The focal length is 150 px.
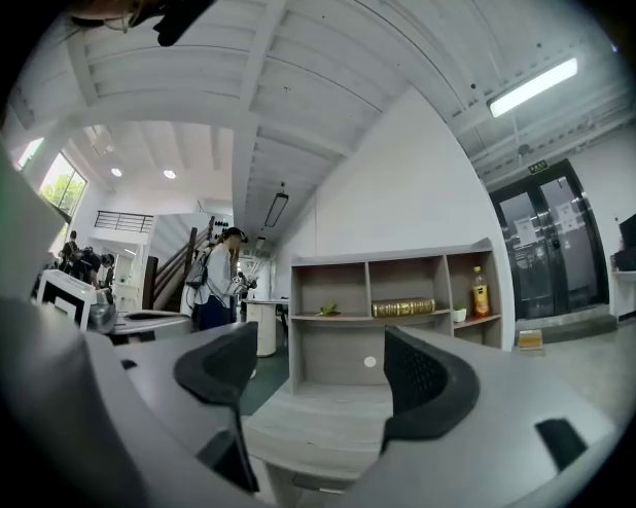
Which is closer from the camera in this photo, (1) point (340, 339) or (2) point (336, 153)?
(1) point (340, 339)

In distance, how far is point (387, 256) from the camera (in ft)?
1.81

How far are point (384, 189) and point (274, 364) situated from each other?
7.118ft

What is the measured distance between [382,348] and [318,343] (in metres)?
0.28

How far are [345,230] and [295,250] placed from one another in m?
1.65

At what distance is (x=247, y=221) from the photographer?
3609 mm

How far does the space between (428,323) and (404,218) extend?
71.3 cm

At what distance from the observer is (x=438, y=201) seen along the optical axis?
0.77 meters

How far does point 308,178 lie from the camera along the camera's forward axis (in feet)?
7.63

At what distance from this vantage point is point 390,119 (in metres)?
1.12

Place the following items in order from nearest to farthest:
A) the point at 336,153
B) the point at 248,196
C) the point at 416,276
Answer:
1. the point at 416,276
2. the point at 336,153
3. the point at 248,196

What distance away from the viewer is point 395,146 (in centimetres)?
107.5

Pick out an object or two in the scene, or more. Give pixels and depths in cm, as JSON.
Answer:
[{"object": "book", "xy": [404, 306], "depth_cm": 46.9}]

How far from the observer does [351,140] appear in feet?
5.29

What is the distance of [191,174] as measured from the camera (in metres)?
2.69

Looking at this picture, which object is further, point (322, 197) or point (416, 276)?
point (322, 197)

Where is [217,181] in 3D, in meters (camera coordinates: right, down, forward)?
(-2.295, -1.646, 3.011)

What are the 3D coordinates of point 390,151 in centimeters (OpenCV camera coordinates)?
(62.7, -89.1, 112.8)
